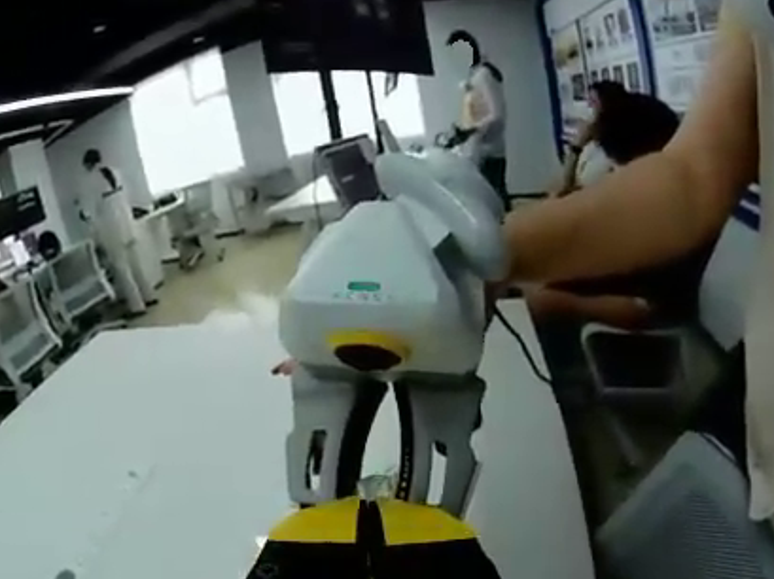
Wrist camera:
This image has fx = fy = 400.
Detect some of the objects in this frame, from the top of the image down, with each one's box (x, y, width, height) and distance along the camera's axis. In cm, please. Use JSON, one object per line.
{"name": "wall poster", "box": [551, 23, 38, 111], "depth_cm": 278.4}
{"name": "computer monitor", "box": [316, 136, 66, 74], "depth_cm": 92.0}
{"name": "white desk", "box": [267, 174, 74, 49], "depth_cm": 224.4}
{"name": "gray mesh chair", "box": [167, 182, 56, 89], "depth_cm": 437.4}
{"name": "white desk", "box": [134, 195, 51, 93], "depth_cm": 414.7}
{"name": "gray mesh chair", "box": [47, 242, 67, 80], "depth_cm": 256.2}

